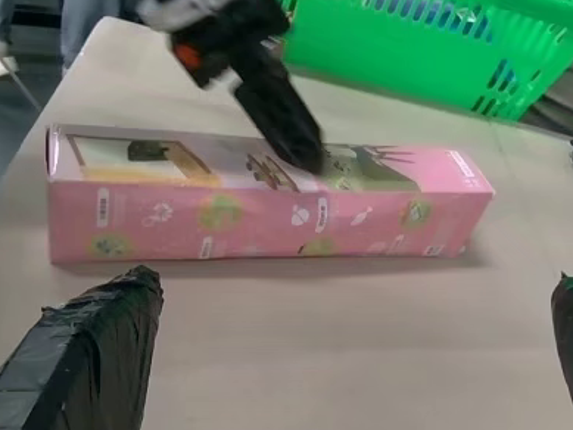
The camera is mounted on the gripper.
<question>I'd like the distance from the camera to pixel (364, 112). (in inches) Tell me briefly.</question>
<answer>Estimated at 21.2in.</answer>
<question>Does pixel (299, 421) or pixel (78, 371) sit farther from the camera? Tell me briefly.</question>
<answer>Pixel (299, 421) is farther.</answer>
<question>how far is pixel (95, 327) from pixel (220, 189) in real life
(in inches) Tell me briefly.</question>
<answer>roughly 9.5in</answer>
<question>Tell me if pixel (220, 189) is nearer to the camera than 6.2in. Write 1 for yes and 0 for no.</question>
<answer>0</answer>
